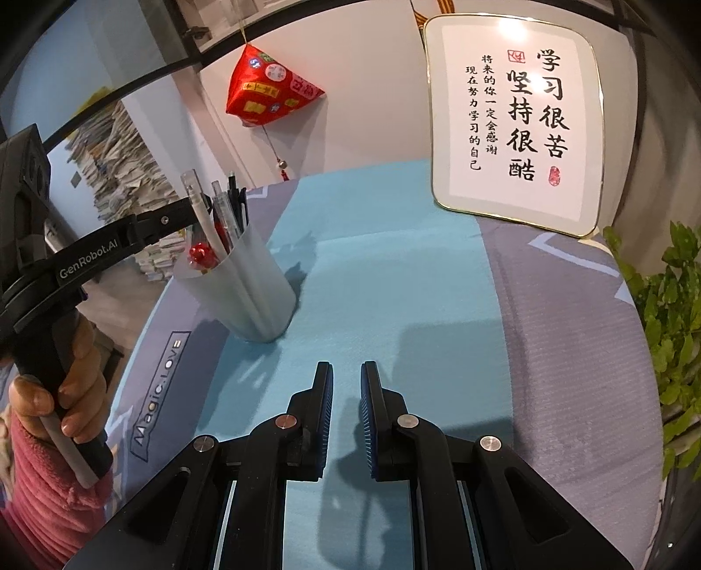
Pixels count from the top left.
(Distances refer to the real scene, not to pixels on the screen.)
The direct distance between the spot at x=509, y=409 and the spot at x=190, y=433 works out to 26 centimetres.
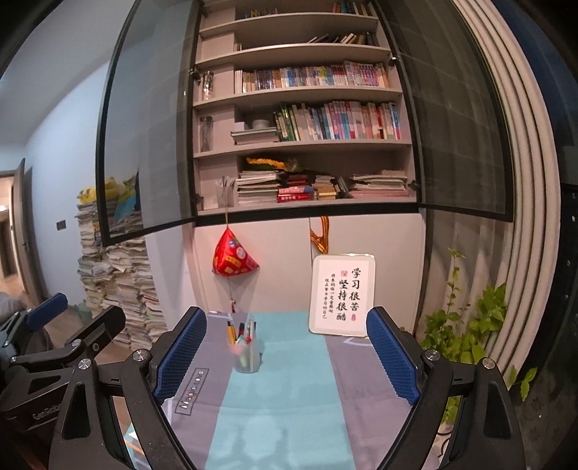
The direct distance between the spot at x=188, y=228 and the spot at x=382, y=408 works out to 97 centimetres.
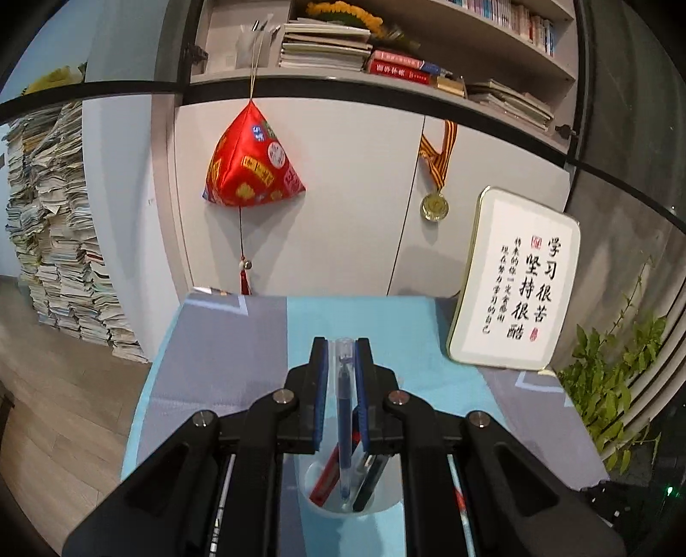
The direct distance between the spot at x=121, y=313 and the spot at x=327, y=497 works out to 91 centimetres.
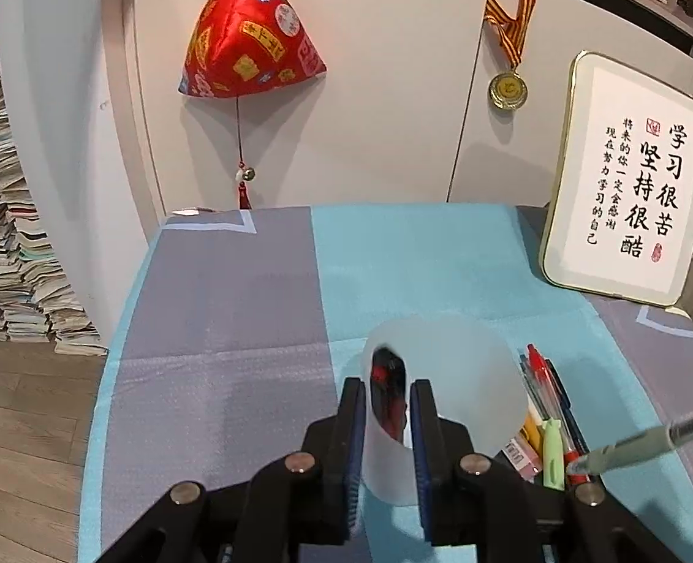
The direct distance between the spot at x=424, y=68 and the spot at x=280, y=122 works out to 24 centimetres.
